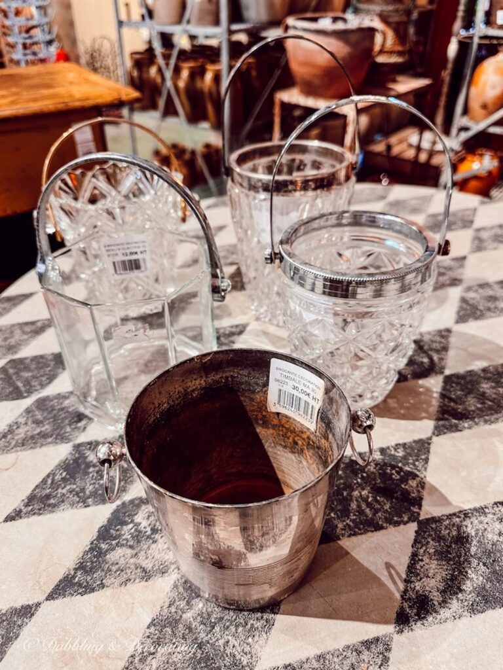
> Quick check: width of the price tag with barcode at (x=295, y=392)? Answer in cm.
Close to 3.4 cm.
